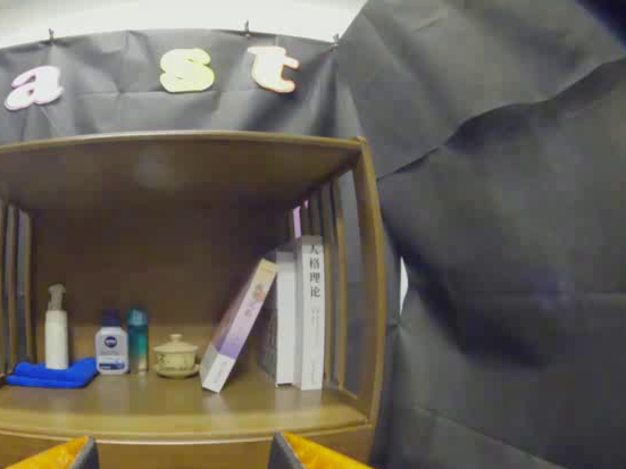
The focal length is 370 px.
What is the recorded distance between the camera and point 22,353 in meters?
0.473

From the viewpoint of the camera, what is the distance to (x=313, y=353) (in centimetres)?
53.8

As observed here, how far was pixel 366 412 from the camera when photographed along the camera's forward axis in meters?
0.400

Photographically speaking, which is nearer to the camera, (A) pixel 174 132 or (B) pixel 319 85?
(A) pixel 174 132

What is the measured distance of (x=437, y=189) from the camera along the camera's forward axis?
38.59 inches

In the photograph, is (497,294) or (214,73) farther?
(214,73)

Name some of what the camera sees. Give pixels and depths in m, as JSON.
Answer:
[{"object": "folded blue cloth", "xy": [52, 375], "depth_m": 0.426}, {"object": "white pump bottle", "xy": [56, 328], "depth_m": 0.520}, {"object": "wooden cabinet", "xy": [153, 415], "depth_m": 0.369}, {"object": "lidded ceramic cup", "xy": [176, 354], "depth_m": 0.567}]

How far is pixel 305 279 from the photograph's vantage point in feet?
1.845

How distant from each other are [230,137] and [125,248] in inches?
15.06

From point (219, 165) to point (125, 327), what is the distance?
15.70 inches

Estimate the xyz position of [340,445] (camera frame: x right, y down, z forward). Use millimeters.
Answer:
(54, 275, 366)

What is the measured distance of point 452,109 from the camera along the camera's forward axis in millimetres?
913

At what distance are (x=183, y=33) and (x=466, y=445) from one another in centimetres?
185.7

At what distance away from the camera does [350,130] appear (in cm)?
129.2

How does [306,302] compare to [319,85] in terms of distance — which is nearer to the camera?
[306,302]

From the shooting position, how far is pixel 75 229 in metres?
0.616

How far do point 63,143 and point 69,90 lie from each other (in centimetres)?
95.3

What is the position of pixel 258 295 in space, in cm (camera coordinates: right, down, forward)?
(-8.2, 10.7, 54.6)
